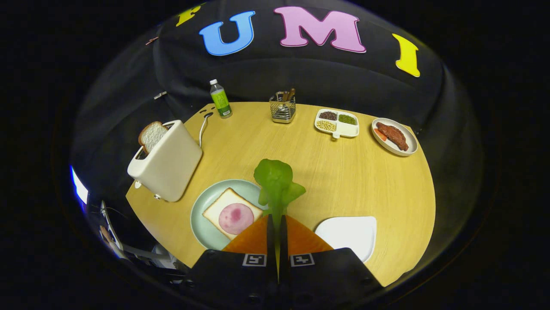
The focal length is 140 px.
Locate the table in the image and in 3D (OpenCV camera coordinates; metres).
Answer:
(344, 181), at (0.162, 0.060, 0.324)

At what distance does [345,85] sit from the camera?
49.4cm

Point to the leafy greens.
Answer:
(277, 181)

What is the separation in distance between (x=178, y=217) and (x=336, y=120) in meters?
0.623

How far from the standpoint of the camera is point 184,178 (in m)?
0.342

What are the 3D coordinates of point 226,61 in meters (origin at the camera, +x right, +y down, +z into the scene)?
(-0.276, -0.591, 0.520)

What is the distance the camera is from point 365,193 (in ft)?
0.955

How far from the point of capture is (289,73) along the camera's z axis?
52.7 centimetres

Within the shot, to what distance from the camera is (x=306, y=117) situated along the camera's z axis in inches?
20.76

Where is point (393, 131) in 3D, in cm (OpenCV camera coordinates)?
(40.9, -11.8, 37.4)

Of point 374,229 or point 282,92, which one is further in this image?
point 282,92

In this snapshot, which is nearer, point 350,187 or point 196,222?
point 196,222

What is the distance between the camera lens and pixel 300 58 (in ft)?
1.470

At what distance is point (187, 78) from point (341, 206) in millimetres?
1127

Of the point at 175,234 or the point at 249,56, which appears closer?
the point at 175,234

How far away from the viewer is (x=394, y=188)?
11.06 inches

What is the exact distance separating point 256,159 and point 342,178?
245 millimetres

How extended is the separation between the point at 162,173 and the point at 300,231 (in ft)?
1.159

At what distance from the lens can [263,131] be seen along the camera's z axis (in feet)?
1.626
